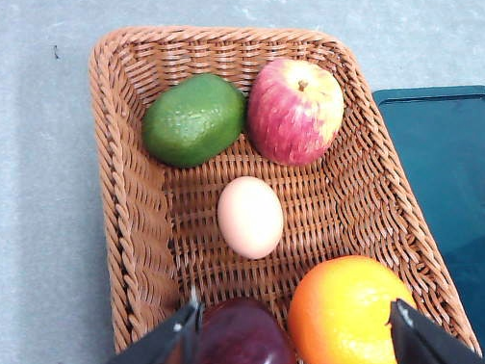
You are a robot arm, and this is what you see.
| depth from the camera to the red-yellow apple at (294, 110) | 0.30 meters |
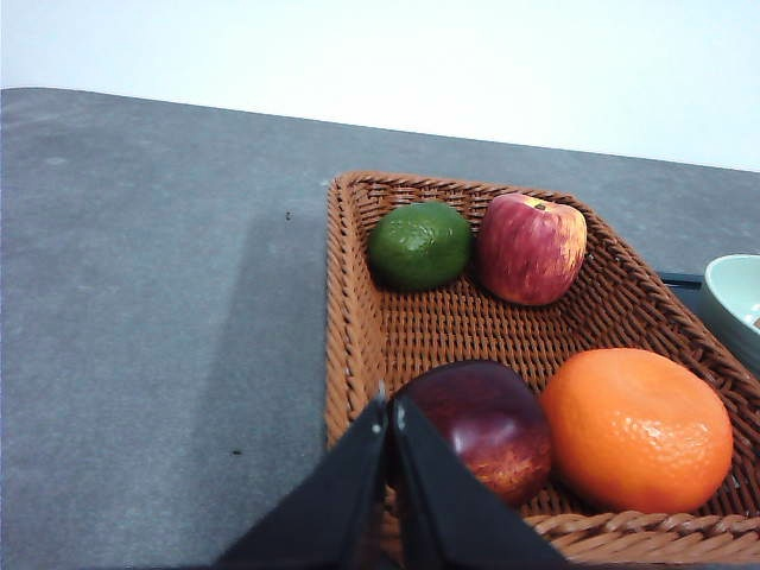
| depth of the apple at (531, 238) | 0.33 meters |
